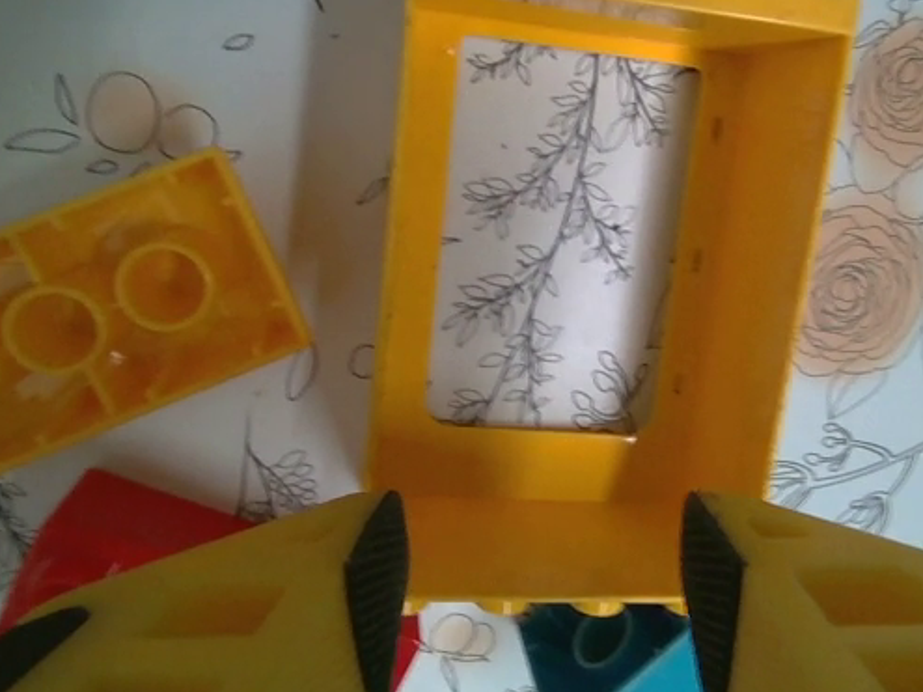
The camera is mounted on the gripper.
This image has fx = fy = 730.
Determine the displacement, expressed in the gripper frame, that brings the fingertips to the orange lego at pixel (107, 306). (Unit: millimetres) 62 to the left / 21 up / 20 forward
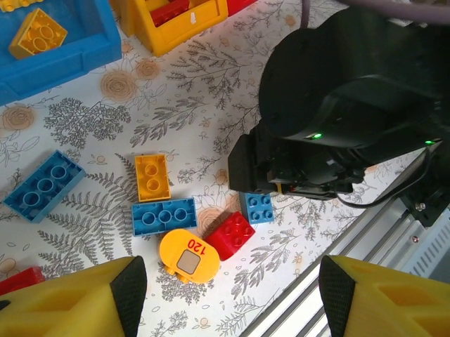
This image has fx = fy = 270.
Determine the displacement, expressed in the gripper frame, that brings the fingertips to the blue bin at pixel (93, 43). (Unit: millimetres) 134 to the left / 66 up / 222 forward
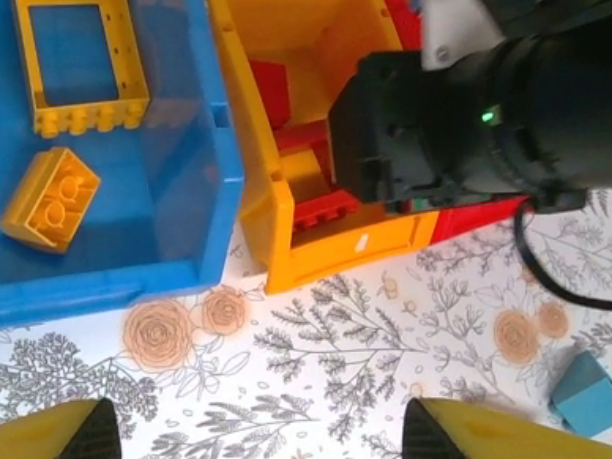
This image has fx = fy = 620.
Determine the displacement, expressed in the gripper frame, that brings the fingertips to the yellow bin at pixel (313, 21). (Unit: millimetres) 39 to the right / 2 up / 355 forward
